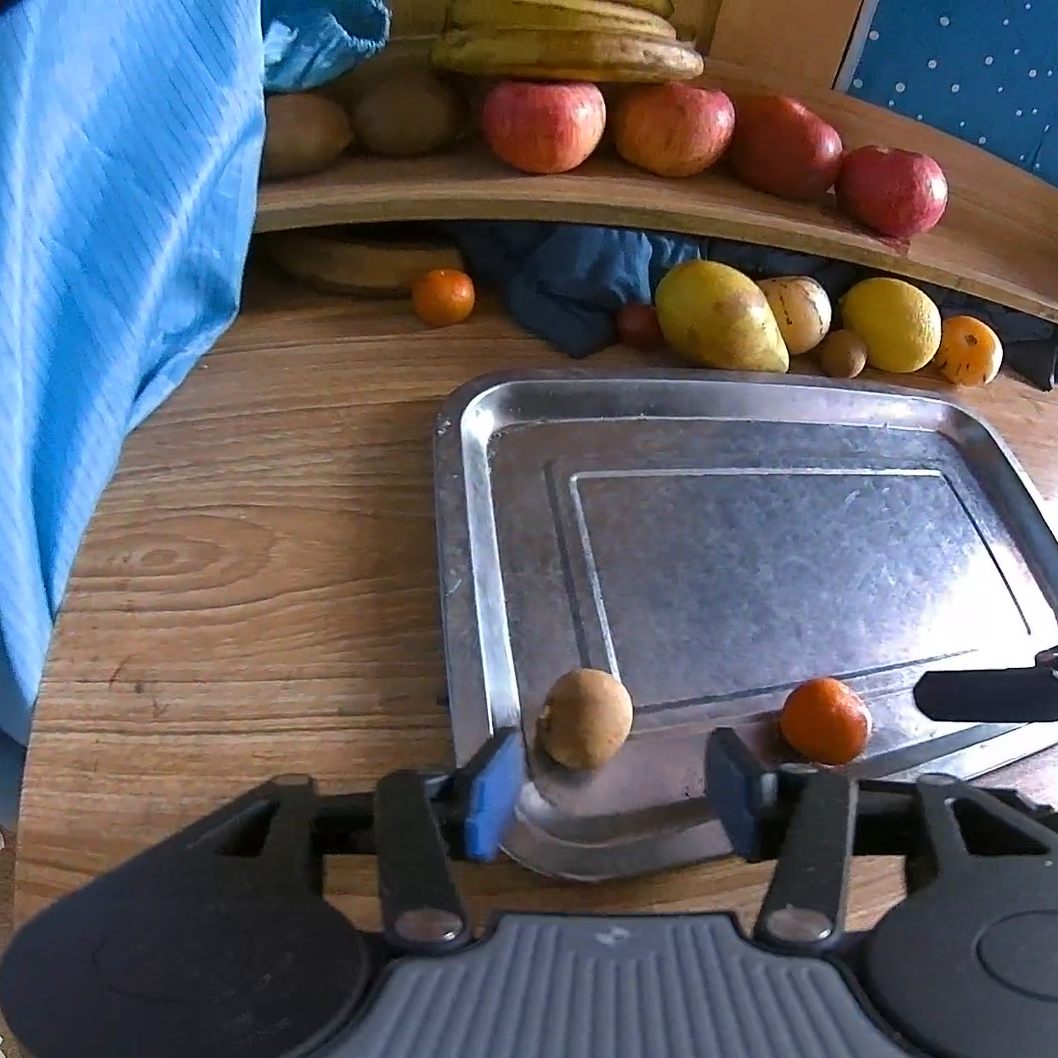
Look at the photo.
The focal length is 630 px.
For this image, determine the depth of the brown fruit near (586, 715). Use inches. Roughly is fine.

7 in.

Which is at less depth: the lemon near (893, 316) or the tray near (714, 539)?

The tray.

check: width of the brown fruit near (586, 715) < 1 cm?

No.

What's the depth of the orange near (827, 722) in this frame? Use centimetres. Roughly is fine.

18 cm.

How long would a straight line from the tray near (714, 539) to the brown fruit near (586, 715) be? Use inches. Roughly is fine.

4 in.

